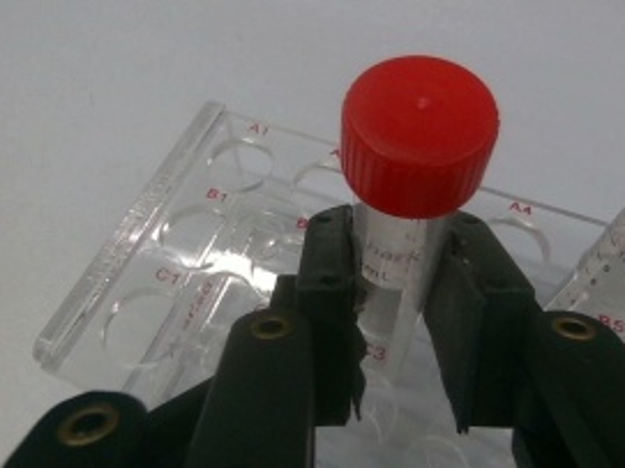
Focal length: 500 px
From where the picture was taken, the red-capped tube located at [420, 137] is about 5.5 centimeters away.
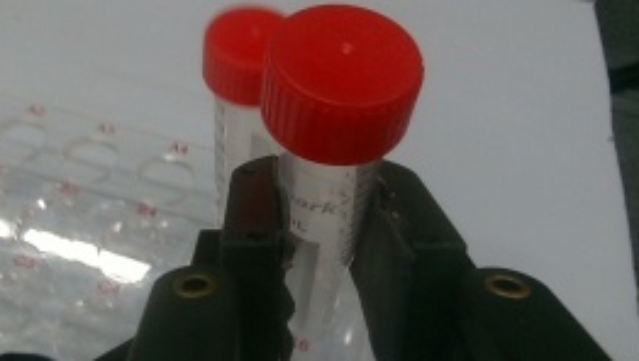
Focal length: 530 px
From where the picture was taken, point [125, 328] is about 12.5 centimeters away.
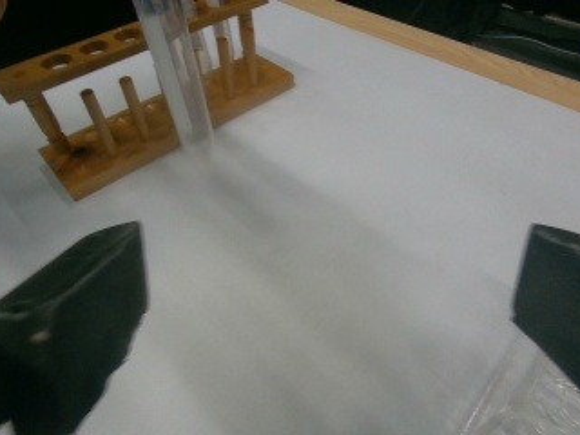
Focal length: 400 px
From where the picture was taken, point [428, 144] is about 34.8 centimeters away.
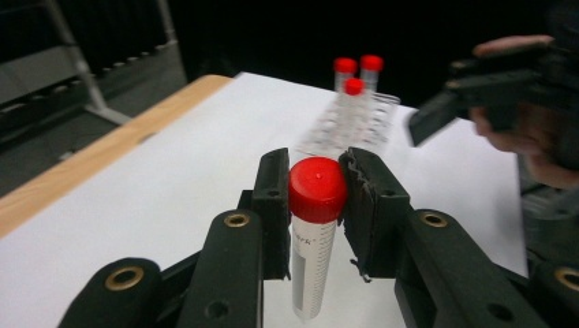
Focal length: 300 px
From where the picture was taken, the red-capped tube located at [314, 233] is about 9.4 centimeters away.
